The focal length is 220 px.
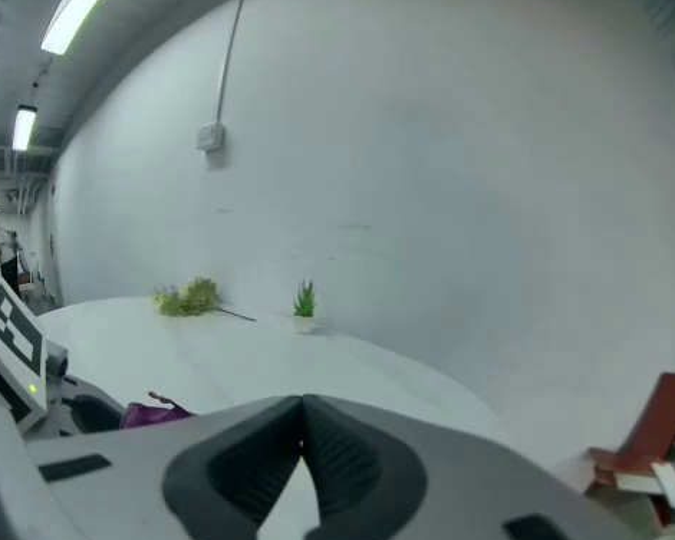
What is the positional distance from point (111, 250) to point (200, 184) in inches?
34.84

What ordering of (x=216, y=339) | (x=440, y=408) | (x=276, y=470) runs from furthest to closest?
(x=216, y=339), (x=440, y=408), (x=276, y=470)

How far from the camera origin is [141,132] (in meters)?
0.722

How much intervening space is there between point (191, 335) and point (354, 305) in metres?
0.409

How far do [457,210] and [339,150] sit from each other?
0.324m

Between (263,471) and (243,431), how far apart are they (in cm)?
2.1

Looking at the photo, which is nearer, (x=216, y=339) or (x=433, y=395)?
(x=433, y=395)

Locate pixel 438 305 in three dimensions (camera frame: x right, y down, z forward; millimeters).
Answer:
(247, 82, 510)

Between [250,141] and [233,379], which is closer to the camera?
[233,379]

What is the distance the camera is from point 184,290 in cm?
54.9

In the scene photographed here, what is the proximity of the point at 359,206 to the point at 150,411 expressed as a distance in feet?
1.803

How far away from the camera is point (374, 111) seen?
1.642 feet

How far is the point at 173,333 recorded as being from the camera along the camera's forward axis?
40.9cm

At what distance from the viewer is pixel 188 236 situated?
0.688 meters

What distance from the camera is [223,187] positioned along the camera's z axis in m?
0.632

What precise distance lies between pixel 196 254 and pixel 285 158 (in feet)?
1.519

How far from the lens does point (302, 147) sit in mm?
557

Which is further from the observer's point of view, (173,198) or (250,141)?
(173,198)

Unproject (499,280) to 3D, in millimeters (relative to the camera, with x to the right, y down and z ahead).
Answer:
(388, 20, 470)

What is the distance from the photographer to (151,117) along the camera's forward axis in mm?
694

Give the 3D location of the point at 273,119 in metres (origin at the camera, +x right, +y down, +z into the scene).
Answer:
(-0.177, -0.455, 0.567)

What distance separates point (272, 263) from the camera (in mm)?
615

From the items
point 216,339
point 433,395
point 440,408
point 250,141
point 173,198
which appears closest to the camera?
point 440,408
